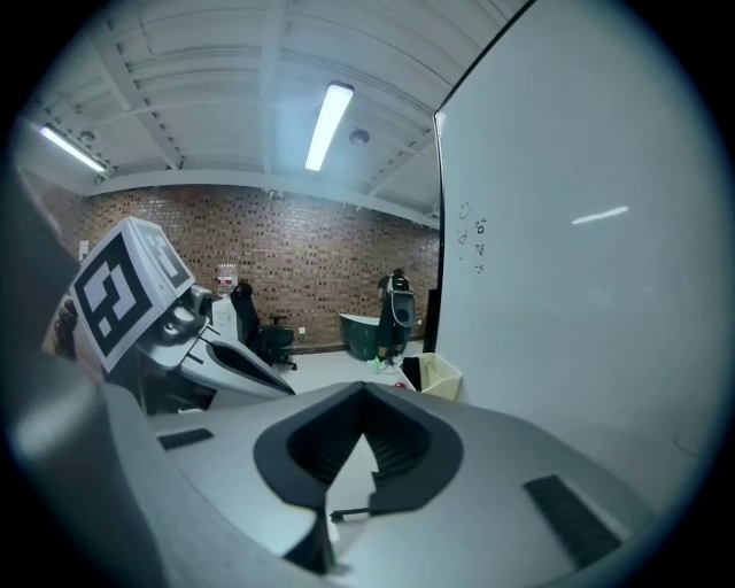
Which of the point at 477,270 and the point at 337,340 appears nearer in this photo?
the point at 477,270

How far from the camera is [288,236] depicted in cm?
239.4

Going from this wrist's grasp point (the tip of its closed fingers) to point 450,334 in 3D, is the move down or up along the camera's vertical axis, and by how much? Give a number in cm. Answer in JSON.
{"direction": "down", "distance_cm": 4.6}

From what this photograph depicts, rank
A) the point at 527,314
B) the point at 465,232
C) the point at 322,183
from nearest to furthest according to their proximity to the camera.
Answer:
the point at 527,314
the point at 465,232
the point at 322,183

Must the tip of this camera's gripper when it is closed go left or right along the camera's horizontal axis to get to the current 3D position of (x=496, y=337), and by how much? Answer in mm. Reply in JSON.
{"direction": "right", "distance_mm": 227}

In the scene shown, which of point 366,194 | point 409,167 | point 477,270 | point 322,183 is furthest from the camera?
point 366,194

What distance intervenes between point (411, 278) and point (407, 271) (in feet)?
0.588

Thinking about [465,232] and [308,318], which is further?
[308,318]

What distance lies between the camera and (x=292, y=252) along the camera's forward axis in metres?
2.431

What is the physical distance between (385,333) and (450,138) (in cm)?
215.9

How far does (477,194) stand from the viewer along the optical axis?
0.293 metres

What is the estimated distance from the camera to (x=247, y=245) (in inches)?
84.74

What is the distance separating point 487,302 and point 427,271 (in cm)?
353.7

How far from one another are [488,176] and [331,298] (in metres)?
2.602

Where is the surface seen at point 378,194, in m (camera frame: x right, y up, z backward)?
(0.230, 1.806, -2.980)

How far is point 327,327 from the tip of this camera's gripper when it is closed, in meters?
2.722

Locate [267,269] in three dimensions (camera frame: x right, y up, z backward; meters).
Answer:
(-1.418, 0.324, -2.290)

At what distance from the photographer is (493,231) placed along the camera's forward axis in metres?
0.263

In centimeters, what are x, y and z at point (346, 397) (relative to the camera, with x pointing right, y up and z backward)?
(-1.1, -5.7, -8.5)

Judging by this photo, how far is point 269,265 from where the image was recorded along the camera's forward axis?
230.2 cm

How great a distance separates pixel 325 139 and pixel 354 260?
1797mm

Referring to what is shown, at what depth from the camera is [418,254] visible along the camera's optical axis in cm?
347.7

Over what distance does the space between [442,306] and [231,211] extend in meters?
2.916

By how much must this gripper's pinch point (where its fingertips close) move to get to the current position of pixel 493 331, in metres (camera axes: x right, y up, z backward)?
(0.226, -0.015, -0.151)

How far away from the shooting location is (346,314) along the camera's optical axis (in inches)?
111.76

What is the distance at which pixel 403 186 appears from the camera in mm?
2768
